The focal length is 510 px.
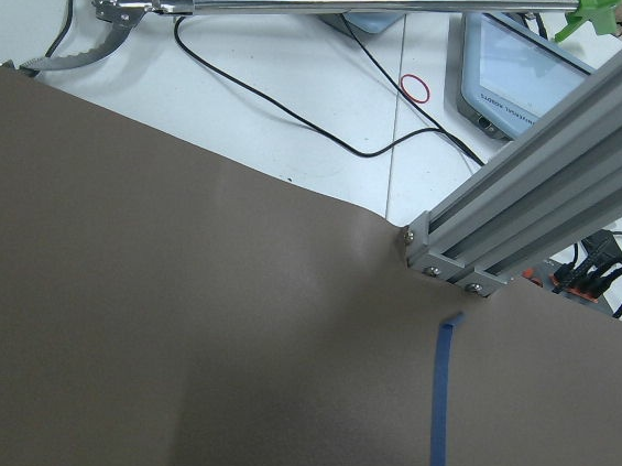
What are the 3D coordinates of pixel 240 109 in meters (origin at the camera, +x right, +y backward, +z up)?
(-0.066, -0.482, 0.115)

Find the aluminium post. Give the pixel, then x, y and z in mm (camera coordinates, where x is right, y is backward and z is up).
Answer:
(535, 217), at (118, -269, 8)

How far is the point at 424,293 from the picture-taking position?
32.6cm

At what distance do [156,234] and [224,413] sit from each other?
0.327ft

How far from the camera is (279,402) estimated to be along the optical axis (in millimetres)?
257

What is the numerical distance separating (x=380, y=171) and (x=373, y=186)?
0.076 feet

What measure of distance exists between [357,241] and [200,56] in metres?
0.275

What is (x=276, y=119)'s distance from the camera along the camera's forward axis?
495mm

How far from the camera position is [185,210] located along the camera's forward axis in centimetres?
28.8

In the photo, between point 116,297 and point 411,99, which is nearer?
point 116,297

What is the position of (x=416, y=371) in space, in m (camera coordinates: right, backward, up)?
(0.062, -0.299, -0.082)

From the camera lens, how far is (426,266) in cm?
32.3

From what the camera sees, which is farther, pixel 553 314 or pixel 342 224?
pixel 553 314

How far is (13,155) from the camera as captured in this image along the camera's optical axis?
0.861ft

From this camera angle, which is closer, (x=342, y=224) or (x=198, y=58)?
(x=342, y=224)

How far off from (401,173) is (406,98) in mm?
114

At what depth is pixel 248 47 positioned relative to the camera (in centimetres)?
52.4

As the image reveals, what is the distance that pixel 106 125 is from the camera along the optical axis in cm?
29.3
